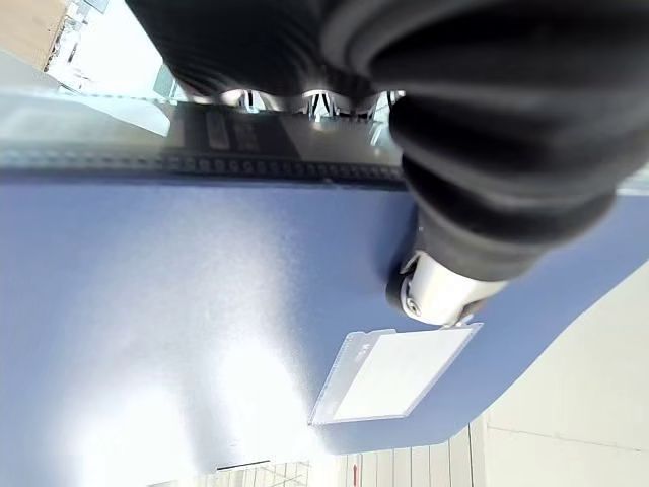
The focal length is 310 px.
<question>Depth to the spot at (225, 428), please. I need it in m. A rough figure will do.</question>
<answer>about 0.14 m</answer>
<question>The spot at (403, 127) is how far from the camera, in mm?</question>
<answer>about 61 mm</answer>
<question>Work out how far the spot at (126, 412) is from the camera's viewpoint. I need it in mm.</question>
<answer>about 117 mm</answer>
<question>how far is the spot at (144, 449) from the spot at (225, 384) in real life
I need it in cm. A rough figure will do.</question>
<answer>about 7 cm</answer>
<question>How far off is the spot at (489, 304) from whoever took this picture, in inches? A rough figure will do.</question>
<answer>about 5 in</answer>
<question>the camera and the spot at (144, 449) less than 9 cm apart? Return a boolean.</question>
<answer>false</answer>
